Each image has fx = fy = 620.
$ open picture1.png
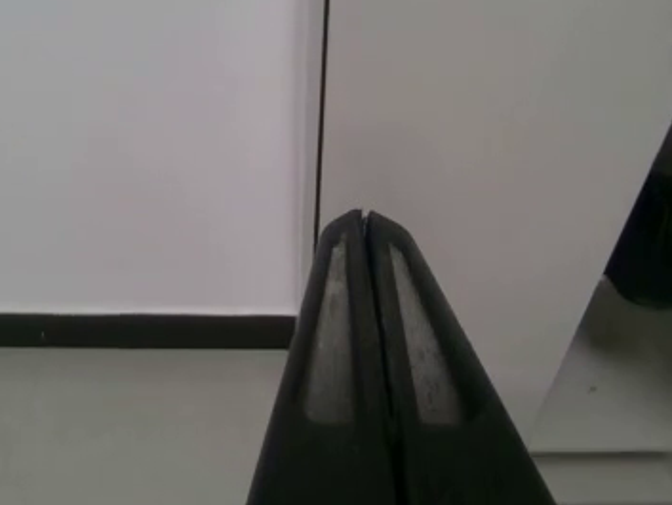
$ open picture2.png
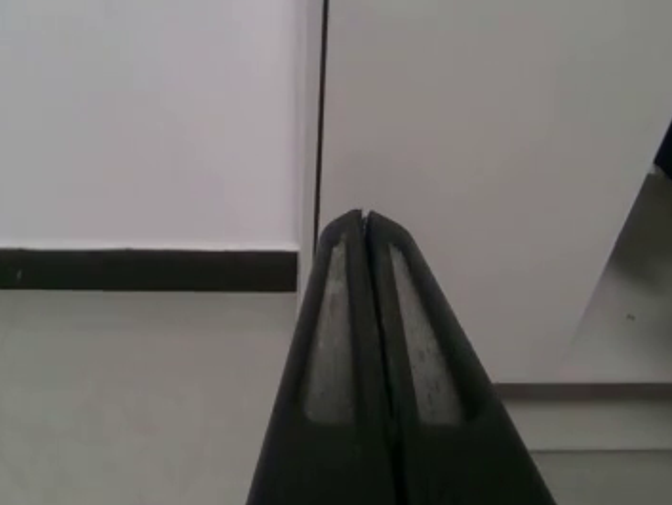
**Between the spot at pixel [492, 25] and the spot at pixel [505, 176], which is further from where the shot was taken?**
spot at pixel [505, 176]

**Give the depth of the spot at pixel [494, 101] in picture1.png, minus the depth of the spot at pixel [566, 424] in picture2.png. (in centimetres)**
-34.6

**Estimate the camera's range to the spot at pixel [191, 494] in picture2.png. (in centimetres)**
75.3

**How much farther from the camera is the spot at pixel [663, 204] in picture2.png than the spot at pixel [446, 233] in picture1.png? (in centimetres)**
38.6

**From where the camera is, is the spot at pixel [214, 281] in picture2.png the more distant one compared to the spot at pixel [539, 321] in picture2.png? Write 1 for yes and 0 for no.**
1

